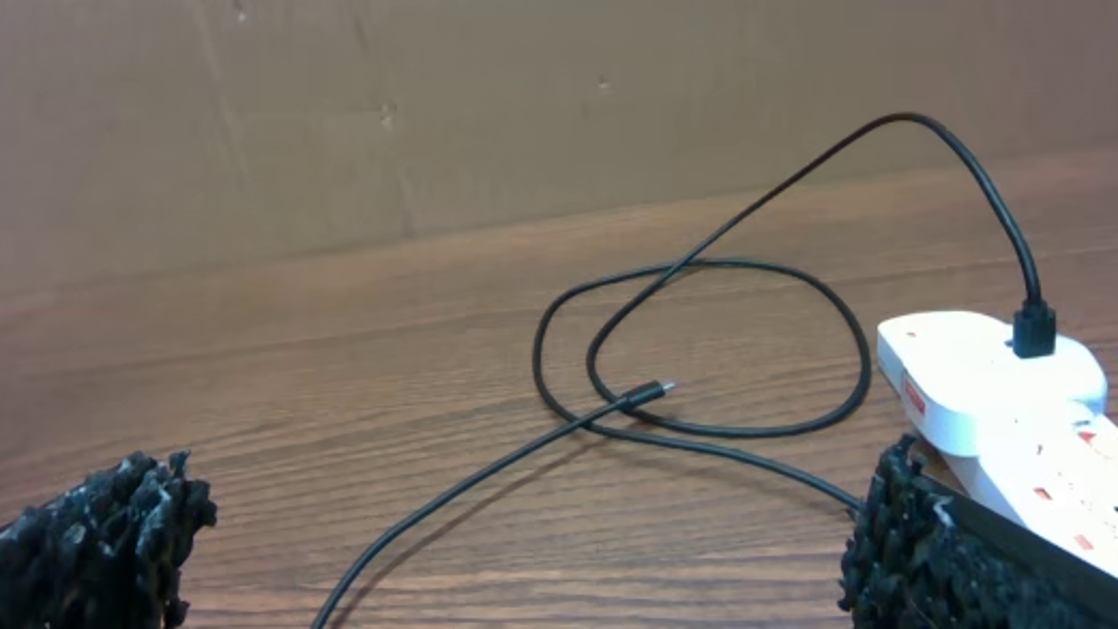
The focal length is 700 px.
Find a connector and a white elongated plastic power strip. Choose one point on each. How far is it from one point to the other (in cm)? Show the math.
Connector: pixel (1033, 327), depth: about 27.1 cm
White elongated plastic power strip: pixel (1003, 411), depth: about 26.5 cm
Difference in the image plane: about 3.5 cm
Depth difference = 27.1 - 26.5 = 0.6 cm
Distance = sqrt(difference in the image plane^2 + depth difference^2) = sqrt(3.5^2 + 0.6^2) = 3.6 cm
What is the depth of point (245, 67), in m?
0.599
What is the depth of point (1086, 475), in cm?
25.8
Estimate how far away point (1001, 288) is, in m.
0.415
